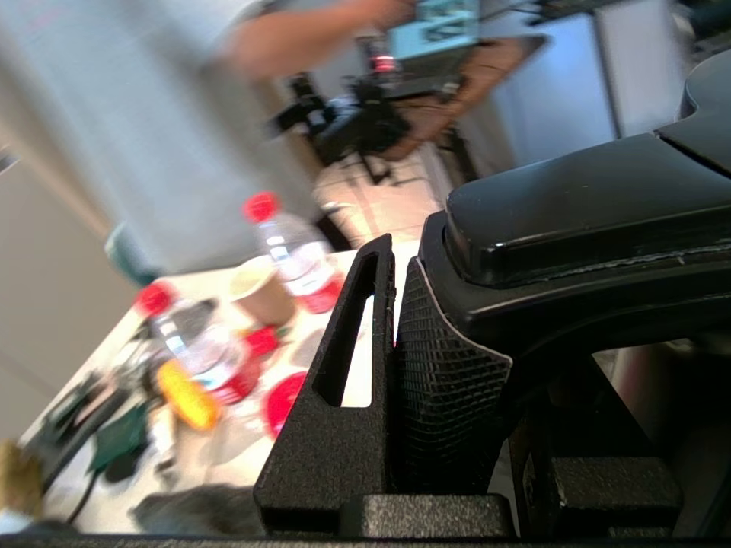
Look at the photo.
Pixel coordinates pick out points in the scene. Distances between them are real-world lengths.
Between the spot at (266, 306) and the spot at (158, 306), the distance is 7.6in.
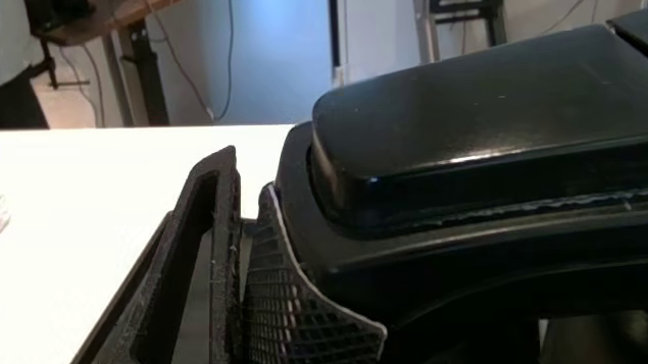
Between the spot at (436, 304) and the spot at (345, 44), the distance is 70.6in.
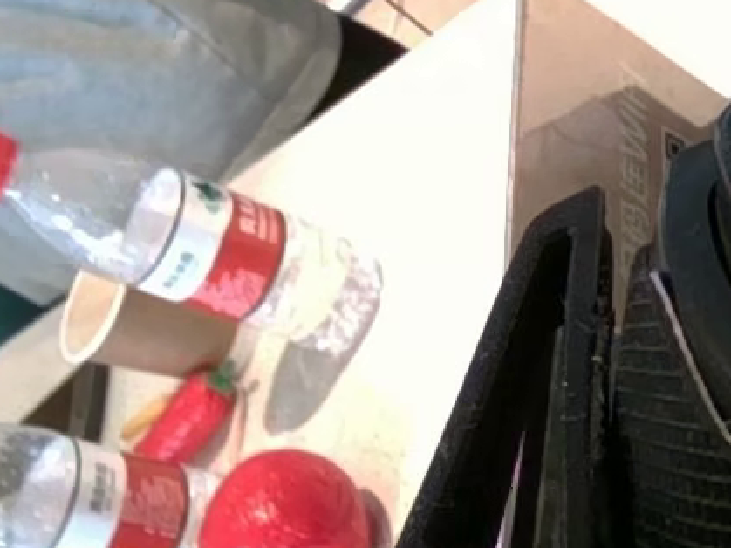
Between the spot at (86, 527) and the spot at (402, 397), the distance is 6.2in.
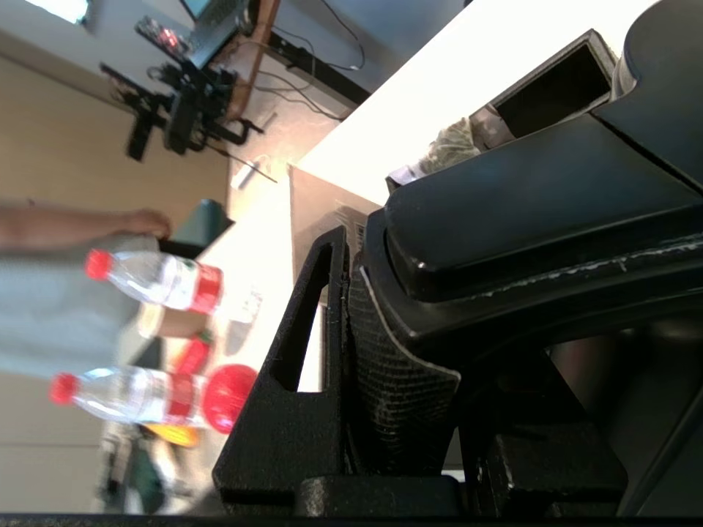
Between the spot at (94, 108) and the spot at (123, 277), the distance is 117.9in.
